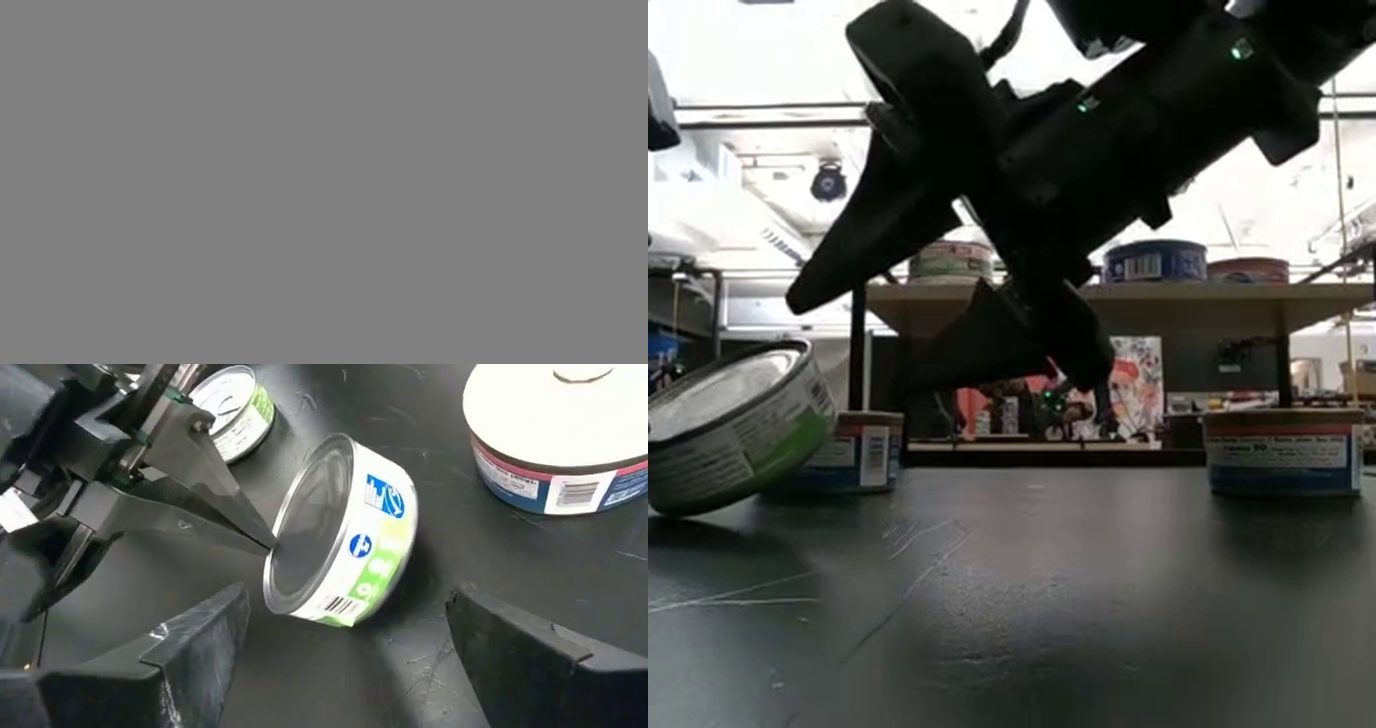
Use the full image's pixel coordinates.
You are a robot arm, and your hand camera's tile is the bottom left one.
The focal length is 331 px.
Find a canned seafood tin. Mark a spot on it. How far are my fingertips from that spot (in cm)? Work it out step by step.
Where the fingertips would meet: pixel (354, 599), depth ≈ 10.9 cm
Canned seafood tin: pixel (339, 531), depth ≈ 12.3 cm
Ahead = object depth - fingertip depth = 12.3 - 10.9 = 1.4 cm
Right of the fingertips ≈ -0.4 cm
Down from the fingertips ≈ -2.3 cm
Total distance = √(ahead² + right² + down²) = √(1.4² + (-0.4)² + (-2.3)²) = 2.7 cm
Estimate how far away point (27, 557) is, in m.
0.138
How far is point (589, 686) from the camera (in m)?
0.056
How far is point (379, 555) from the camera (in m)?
0.129
